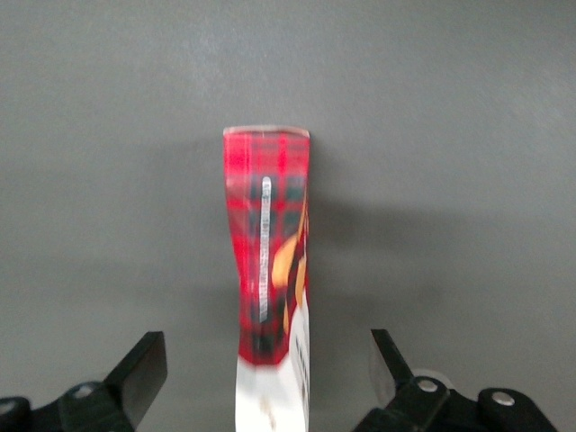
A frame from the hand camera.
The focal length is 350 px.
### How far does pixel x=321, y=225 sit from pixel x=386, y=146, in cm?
Somewhere around 7.6 cm.

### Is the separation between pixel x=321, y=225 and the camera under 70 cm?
Yes

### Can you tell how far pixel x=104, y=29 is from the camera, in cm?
Close to 24.2 cm.

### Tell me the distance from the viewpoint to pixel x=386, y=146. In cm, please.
Maybe 25.8 cm.

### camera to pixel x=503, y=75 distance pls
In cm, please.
Somewhere near 24.7 cm.

